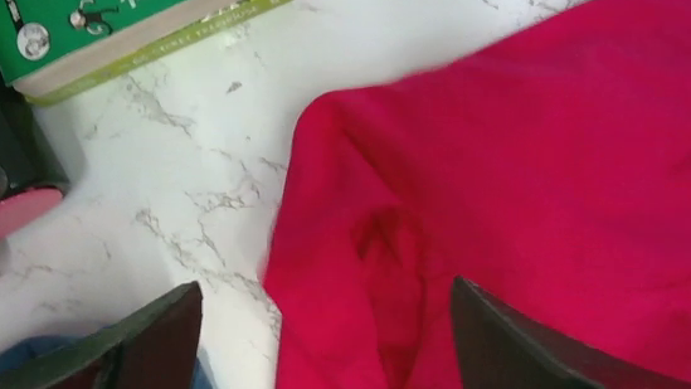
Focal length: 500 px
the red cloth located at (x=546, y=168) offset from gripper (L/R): right 14.2 cm
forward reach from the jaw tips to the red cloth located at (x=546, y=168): 15.2 cm
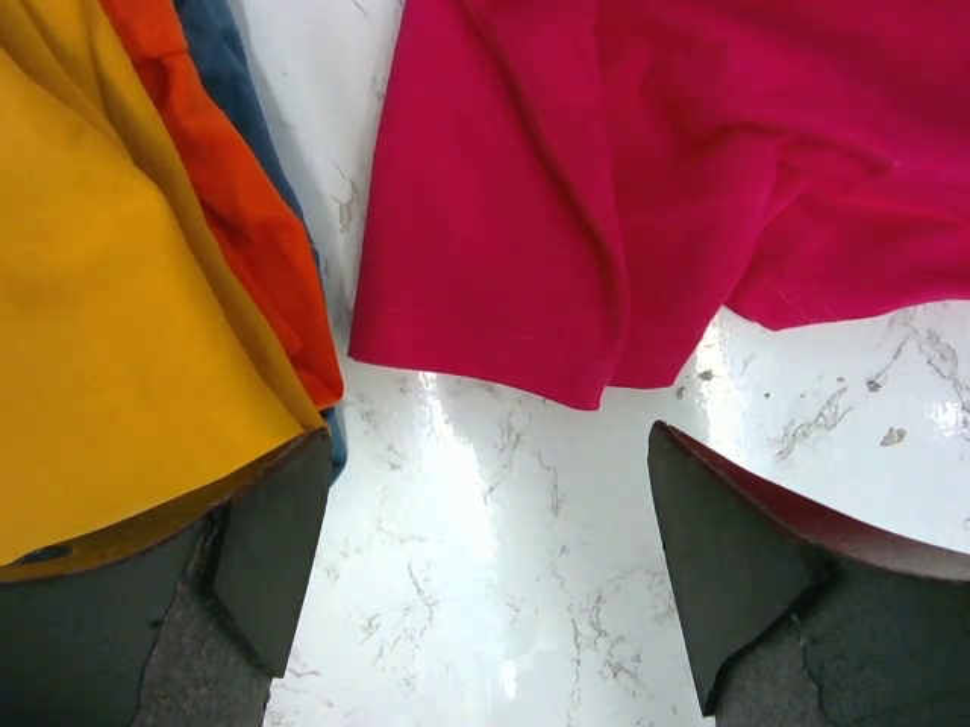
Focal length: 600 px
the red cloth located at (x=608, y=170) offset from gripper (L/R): right 4.3 cm
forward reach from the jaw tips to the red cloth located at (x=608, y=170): 10.9 cm
